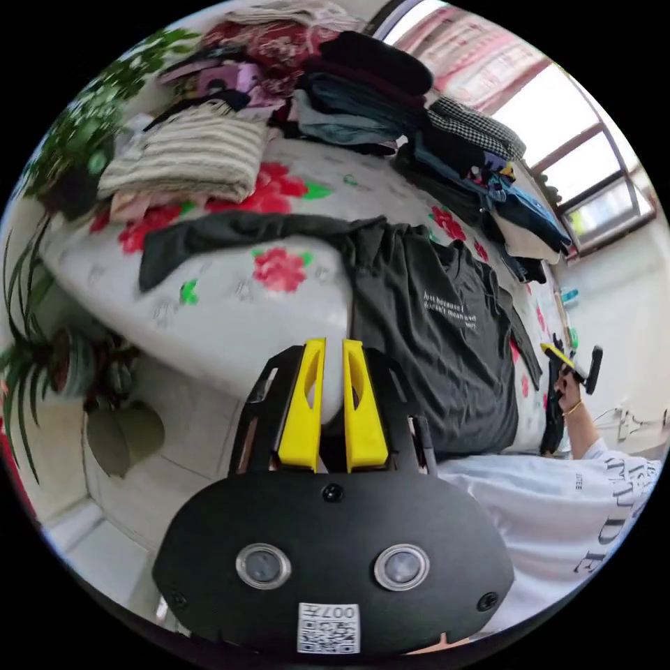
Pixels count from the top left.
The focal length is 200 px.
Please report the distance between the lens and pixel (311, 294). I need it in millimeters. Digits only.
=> 308
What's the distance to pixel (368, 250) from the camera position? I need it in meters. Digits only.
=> 0.348
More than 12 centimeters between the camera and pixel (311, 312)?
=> yes
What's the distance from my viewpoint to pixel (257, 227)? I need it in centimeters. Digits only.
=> 28.5
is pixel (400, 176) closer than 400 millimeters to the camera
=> no
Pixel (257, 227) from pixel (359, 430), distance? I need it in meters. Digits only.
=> 0.342
